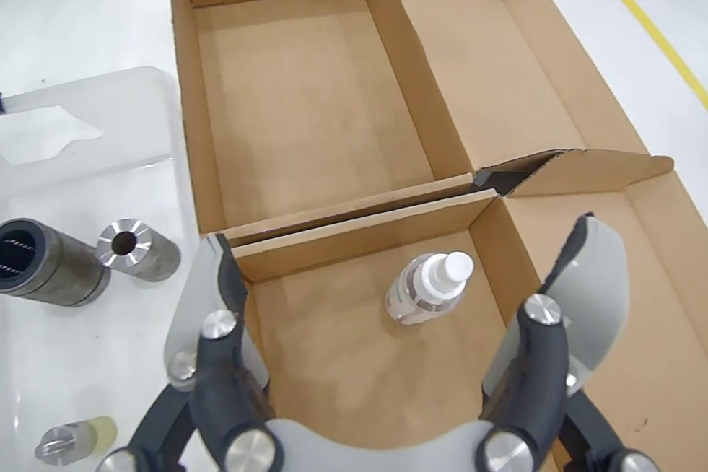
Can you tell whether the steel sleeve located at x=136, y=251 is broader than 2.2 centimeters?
yes
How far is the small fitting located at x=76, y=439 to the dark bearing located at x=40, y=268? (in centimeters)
11 centimeters
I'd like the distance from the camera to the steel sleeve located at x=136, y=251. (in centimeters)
24 centimeters
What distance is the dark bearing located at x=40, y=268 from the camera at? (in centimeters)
21 centimeters
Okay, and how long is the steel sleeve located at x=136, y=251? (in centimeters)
6 centimeters
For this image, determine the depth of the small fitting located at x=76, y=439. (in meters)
0.20 meters
